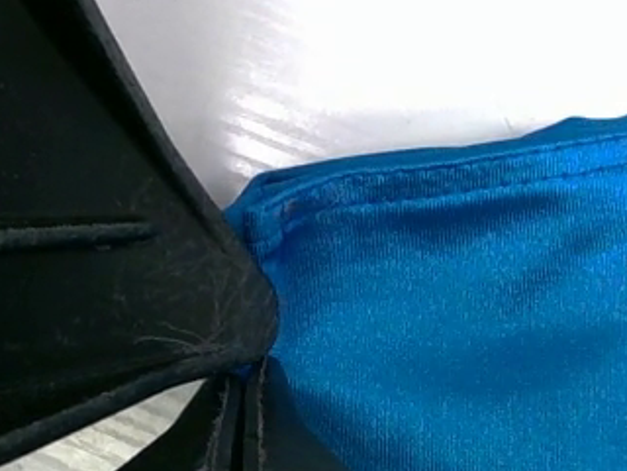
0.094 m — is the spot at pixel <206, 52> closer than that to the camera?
no

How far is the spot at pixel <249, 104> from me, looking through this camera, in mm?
roughly 169 mm

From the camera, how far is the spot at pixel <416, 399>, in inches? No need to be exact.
roughly 6 in

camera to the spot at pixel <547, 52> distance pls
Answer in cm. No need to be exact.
roughly 17 cm

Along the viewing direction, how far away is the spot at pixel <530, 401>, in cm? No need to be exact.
roughly 16 cm

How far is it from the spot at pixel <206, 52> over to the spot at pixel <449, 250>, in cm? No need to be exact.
roughly 7 cm

